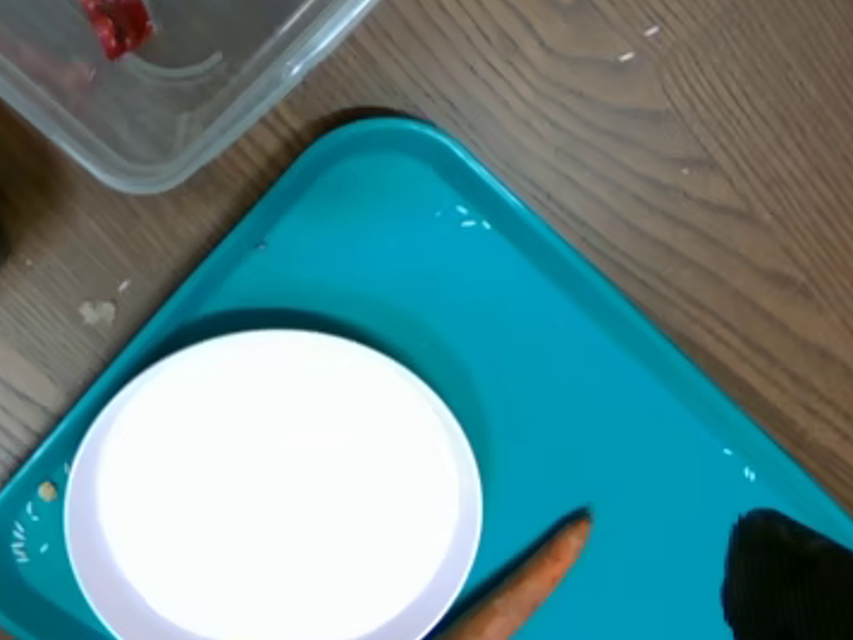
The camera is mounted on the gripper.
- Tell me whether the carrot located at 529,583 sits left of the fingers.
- nope
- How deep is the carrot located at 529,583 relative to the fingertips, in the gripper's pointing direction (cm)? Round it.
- 20 cm
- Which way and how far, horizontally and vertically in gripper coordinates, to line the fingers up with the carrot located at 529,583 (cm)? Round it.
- right 8 cm; down 23 cm
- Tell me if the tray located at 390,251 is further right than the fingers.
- yep
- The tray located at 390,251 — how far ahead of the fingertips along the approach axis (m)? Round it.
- 0.24 m
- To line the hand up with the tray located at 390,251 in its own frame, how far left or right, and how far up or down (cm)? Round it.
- right 1 cm; down 7 cm
